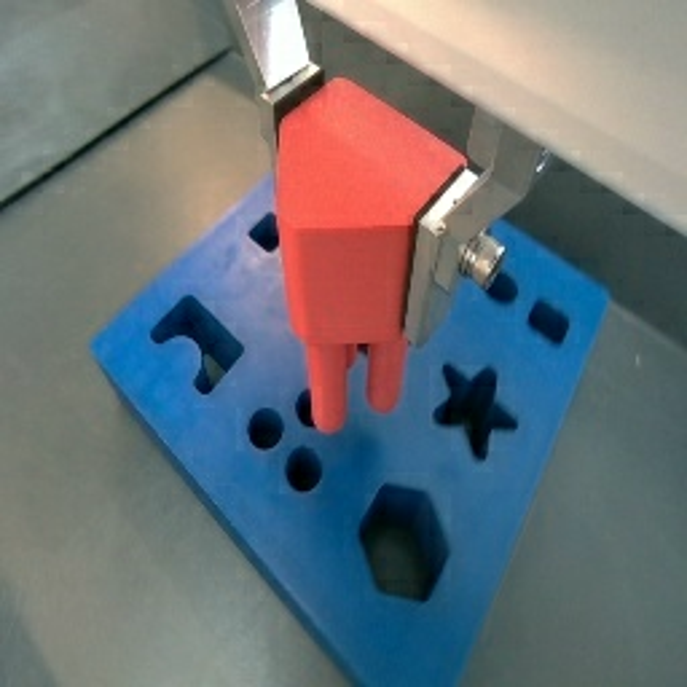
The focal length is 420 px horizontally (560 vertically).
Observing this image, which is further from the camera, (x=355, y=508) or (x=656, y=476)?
(x=656, y=476)

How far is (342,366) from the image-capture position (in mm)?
154

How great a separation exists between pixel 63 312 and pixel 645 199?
0.349 meters

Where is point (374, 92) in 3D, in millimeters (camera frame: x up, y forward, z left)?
(172, 382, -35)

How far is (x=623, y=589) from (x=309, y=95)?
26.1 cm

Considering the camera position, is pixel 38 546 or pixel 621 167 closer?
pixel 621 167

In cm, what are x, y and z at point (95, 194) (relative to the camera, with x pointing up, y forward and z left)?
(9.8, 36.4, 21.1)

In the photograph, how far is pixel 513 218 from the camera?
13.79 inches

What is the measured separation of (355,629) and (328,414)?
7.2cm

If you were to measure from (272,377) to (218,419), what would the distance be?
33mm

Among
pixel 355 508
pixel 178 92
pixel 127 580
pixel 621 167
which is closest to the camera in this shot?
pixel 621 167

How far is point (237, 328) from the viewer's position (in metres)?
0.245

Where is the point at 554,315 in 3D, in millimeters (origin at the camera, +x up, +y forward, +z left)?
(13, 264, -138)

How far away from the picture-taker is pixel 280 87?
129mm

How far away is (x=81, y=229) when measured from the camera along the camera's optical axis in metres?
0.345

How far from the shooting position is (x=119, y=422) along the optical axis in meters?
0.271

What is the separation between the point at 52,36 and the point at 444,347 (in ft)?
1.324

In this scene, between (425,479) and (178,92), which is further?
(178,92)

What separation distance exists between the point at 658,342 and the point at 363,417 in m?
0.249

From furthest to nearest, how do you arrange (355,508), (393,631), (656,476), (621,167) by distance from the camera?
1. (656,476)
2. (355,508)
3. (393,631)
4. (621,167)

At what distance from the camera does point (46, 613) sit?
0.729ft

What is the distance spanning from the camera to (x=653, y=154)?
60 mm

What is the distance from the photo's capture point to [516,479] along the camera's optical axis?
8.31 inches
